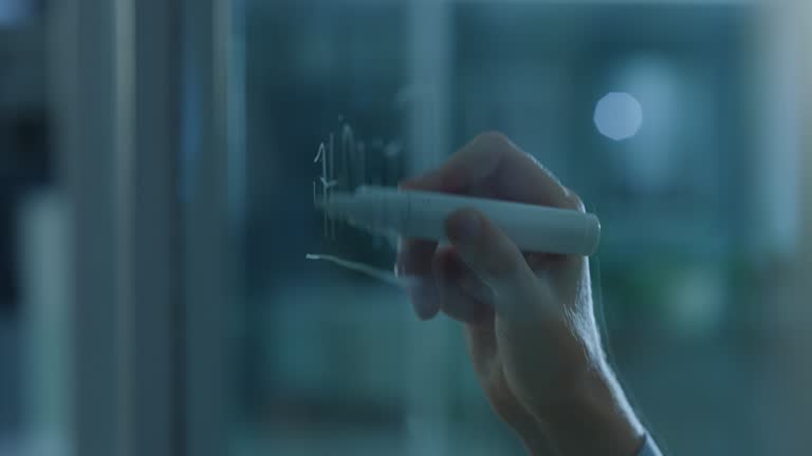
Of the white marker pen at (441, 206) and the spot at (114, 264), which is a longer way from the camera? -> That would be the spot at (114, 264).
From the camera's point of view, is the spot at (197, 242) more than 350 millimeters away? (Y/N) -> Y.
What's the range from the camera to the spot at (201, 219) (millimetres)? -> 659 millimeters or so.
What's the z-distance of the spot at (160, 273) from the camera (millimetres)? -> I'd say 641 millimeters.
